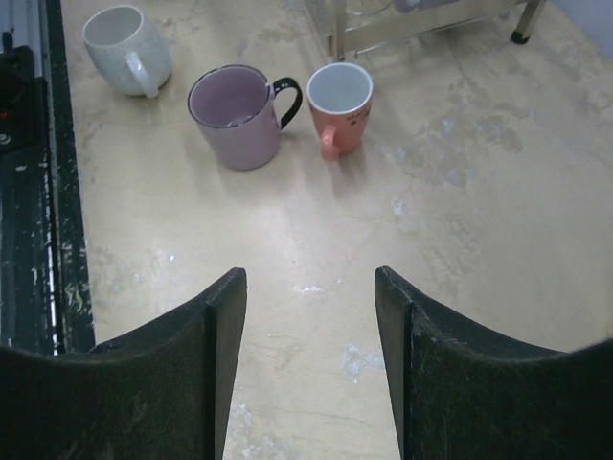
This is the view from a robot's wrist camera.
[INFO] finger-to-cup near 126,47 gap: 44.6 centimetres.
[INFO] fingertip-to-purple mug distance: 35.5 centimetres.
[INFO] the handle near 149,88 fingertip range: 43.0 centimetres.
